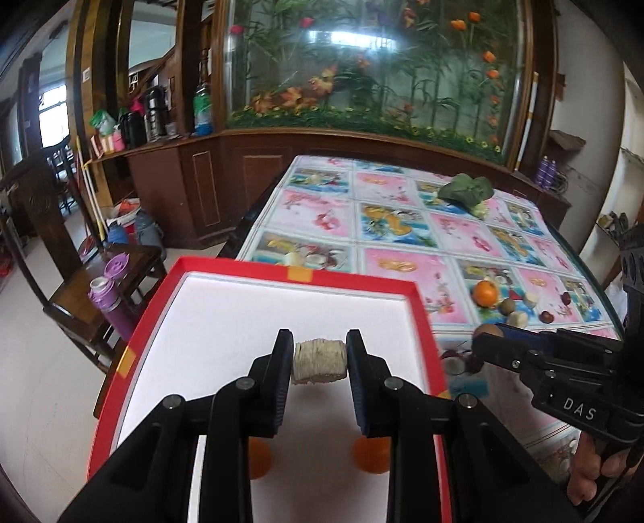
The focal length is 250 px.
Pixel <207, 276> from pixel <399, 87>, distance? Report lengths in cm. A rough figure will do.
Estimated: 137 centimeters.
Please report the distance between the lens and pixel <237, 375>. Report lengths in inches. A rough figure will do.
About 7 inches.
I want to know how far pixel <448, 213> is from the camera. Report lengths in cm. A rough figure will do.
Looks like 47 centimeters.
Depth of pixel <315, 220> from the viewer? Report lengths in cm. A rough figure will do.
I'd say 39 centimeters.
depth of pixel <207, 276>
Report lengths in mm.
Pixel <207, 276> sits about 256 millimeters away.
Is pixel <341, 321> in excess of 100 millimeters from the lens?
Yes.
